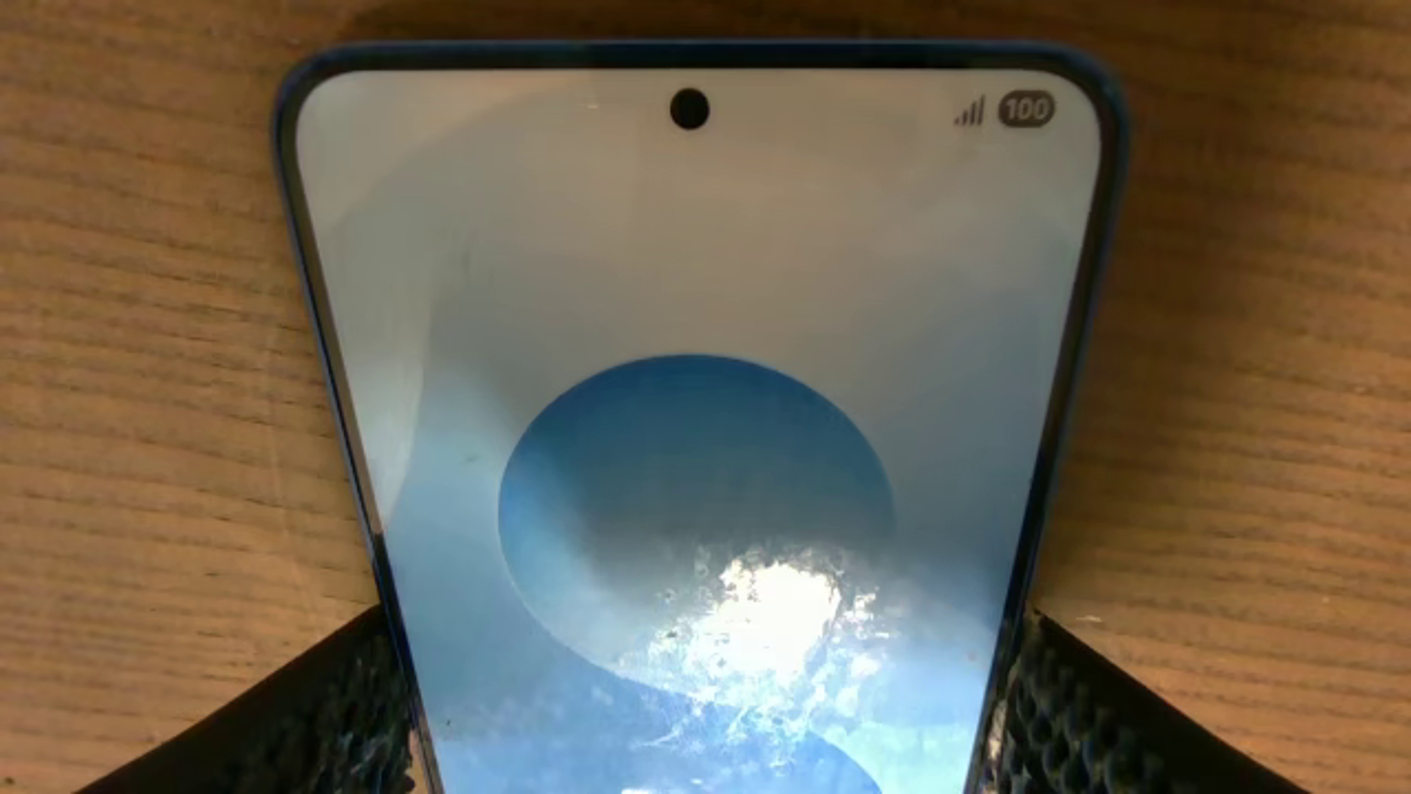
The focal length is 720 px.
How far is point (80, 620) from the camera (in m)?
0.096
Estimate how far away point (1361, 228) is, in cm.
7.2
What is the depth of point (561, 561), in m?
0.077
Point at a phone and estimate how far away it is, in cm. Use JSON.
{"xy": [702, 265], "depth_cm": 6.5}
